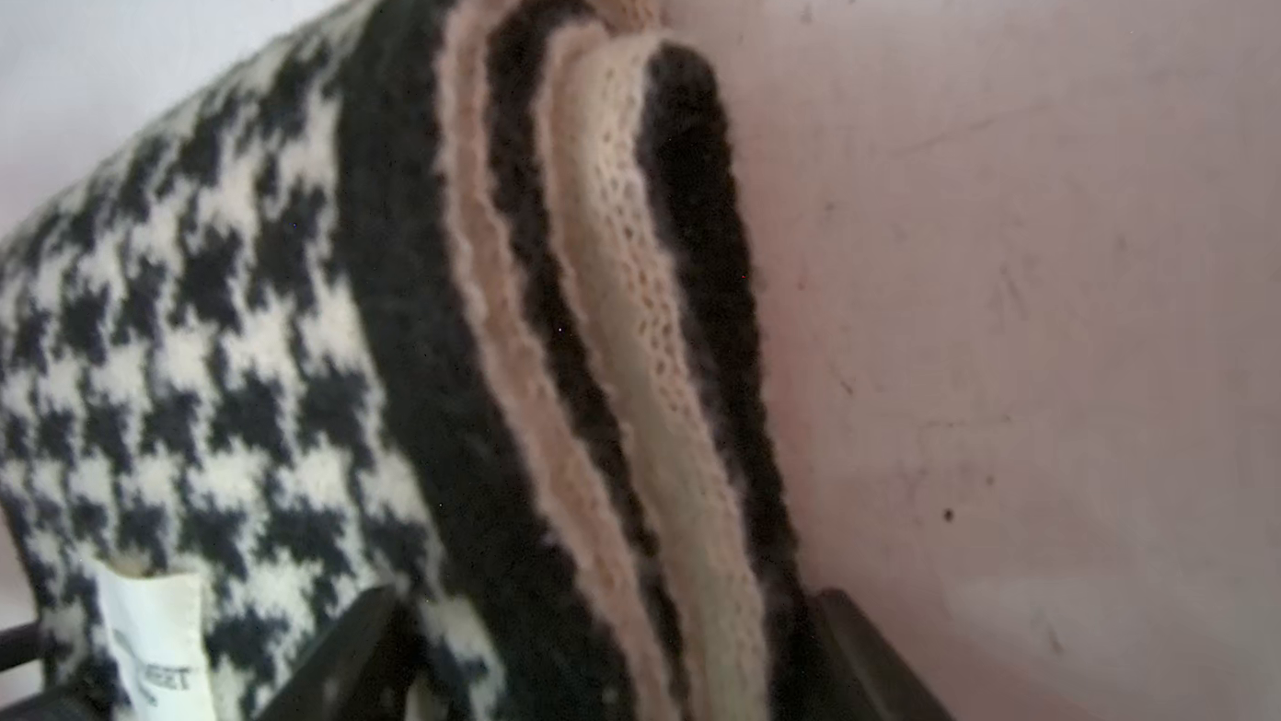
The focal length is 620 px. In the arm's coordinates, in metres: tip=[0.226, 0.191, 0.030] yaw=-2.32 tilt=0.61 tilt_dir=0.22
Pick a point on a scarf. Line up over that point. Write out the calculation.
Scarf: at (239, 345)
Where the gripper would land: (622, 627)
Error right in the image ≈ -0.051 m
Error up in the image ≈ 0.040 m
Image right, in the arm's axes = (cos(yaw), sin(yaw)) = (cos(-2.32), sin(-2.32)) = (-0.681, -0.732)
Image up, in the arm's axes = (-sin(yaw), cos(yaw)) = (0.732, -0.681)
Move = error right × image right + error up × image up = -0.051 × (-0.681, -0.732) + 0.040 × (0.732, -0.681) = (0.064, 0.010) m
Target = tip + move = (0.226, 0.191) + (0.064, 0.010) = (0.290, 0.201) m
Length of the move = √(0.064² + 0.010²) = 0.065 m
Lined up to begin with (within 0.02 m)? 0.065 ≥ 0.02, so no
